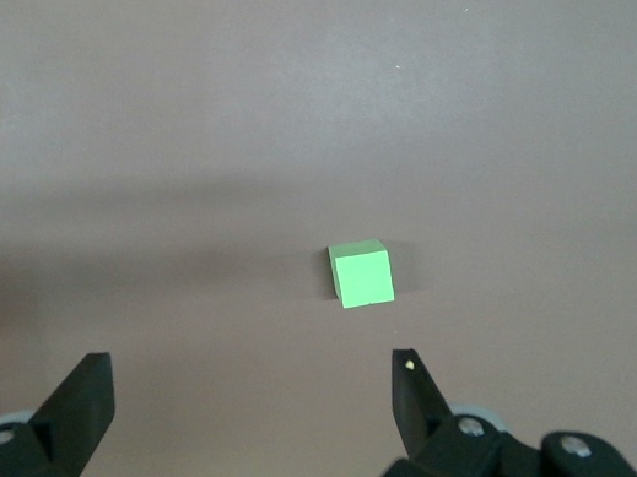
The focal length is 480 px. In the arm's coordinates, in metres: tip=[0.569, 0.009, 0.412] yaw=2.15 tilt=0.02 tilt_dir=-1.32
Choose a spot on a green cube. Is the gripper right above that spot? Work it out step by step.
Green cube: at (360, 263)
Where the gripper would land: (280, 196)
Offset right in the image ~ 0.089 m
Offset up in the image ~ -0.068 m
Image right, in the arm's axes = (cos(yaw), sin(yaw)) = (cos(2.15), sin(2.15)) = (-0.547, 0.837)
Image up, in the arm's axes = (-sin(yaw), cos(yaw)) = (-0.837, -0.547)
Move = offset right * image right + offset up * image up = 0.089 * (-0.547, 0.837) + (-0.068) * (-0.837, -0.547) = (0.008, 0.112) m
Target = tip + move = (0.569, 0.009) + (0.008, 0.112) = (0.577, 0.121) m
Distance to move = sqrt(0.008**2 + 0.112**2) = 0.112 m
Lined up (within 0.02 m)? 0.112 >= 0.02, so no
